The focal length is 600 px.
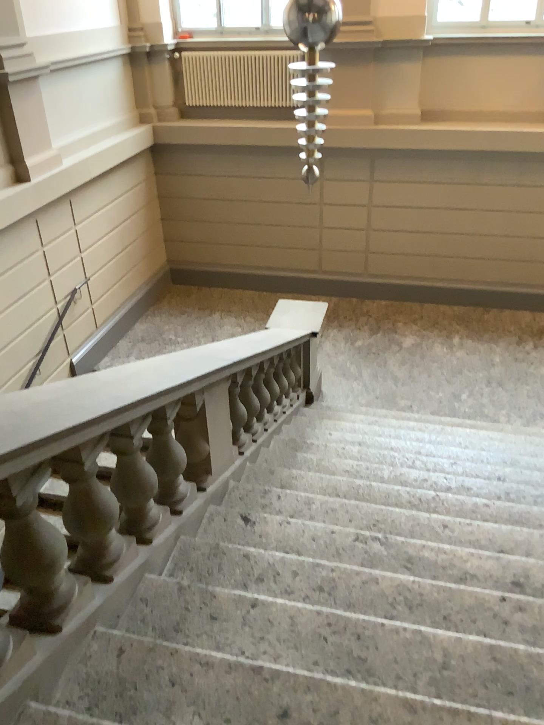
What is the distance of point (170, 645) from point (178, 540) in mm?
710

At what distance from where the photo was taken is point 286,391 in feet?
16.0

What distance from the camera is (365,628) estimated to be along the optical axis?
208 cm

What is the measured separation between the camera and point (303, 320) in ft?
14.6

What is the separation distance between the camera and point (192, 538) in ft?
8.69

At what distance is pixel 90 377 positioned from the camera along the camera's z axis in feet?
6.70

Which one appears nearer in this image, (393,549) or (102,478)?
(102,478)

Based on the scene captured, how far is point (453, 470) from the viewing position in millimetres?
3881

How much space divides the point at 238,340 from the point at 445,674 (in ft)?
6.78

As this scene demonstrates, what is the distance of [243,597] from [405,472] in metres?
1.83

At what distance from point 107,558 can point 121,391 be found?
64cm

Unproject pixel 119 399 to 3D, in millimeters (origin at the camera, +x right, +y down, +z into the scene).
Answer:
(-475, 140, 1880)

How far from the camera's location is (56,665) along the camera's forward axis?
1.72 m

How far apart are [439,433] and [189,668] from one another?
342cm

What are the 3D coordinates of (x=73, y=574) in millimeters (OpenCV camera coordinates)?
(-644, 719, 1960)

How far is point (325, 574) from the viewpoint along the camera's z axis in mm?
2449

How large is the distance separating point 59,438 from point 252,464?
2.24 metres

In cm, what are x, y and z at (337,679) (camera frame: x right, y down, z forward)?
(19, 95, 176)

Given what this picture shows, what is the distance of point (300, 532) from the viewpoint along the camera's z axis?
2.83 meters
